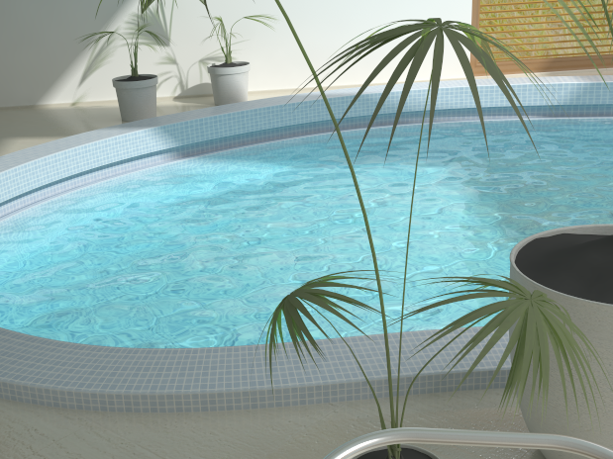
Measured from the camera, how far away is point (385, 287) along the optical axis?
4725 mm

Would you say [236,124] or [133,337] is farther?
[236,124]

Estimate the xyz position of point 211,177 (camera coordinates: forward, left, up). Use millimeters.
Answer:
(6974, 757, 412)

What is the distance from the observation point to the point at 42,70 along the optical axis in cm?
871

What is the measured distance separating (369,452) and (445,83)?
265 inches

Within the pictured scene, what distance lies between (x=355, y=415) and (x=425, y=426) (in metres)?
0.24

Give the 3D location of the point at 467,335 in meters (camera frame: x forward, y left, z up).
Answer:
(3.38, -0.61, -0.41)

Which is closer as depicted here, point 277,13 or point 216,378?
point 216,378

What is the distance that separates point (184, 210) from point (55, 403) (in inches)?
125

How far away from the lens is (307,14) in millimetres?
8796

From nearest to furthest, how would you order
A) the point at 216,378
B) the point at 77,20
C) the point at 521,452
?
1. the point at 521,452
2. the point at 216,378
3. the point at 77,20

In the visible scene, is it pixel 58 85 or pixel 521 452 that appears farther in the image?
pixel 58 85

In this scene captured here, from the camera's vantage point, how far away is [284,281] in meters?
4.85

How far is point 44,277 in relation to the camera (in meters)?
5.04

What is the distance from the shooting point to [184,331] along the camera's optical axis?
4273 mm

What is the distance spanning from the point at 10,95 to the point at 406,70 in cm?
401

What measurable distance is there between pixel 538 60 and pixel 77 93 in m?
4.74

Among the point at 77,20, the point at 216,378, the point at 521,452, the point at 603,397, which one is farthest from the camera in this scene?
the point at 77,20

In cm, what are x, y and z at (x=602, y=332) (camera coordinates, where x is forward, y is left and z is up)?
(228, -75, -27)

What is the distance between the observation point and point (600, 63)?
9414mm

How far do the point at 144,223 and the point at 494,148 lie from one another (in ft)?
10.3

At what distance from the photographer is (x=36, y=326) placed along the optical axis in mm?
4383

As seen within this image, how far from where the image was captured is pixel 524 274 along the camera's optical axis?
2.53 meters
